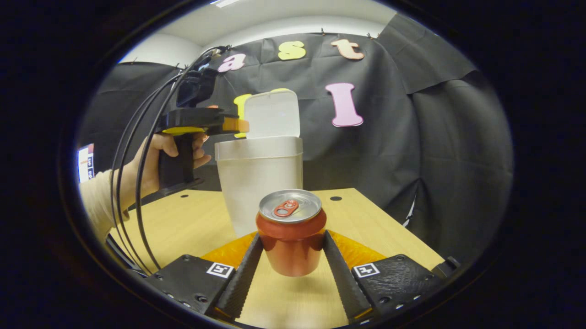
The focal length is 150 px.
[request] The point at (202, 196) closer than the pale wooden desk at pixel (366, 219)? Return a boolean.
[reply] false
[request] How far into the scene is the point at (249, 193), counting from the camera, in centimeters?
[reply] 31.2 cm
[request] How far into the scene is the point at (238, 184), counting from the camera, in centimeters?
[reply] 31.1 cm
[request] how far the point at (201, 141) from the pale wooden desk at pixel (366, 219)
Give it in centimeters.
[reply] 49.4 cm
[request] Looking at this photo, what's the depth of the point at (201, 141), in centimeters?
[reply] 17.6 cm
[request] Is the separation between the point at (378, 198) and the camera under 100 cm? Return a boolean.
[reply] true
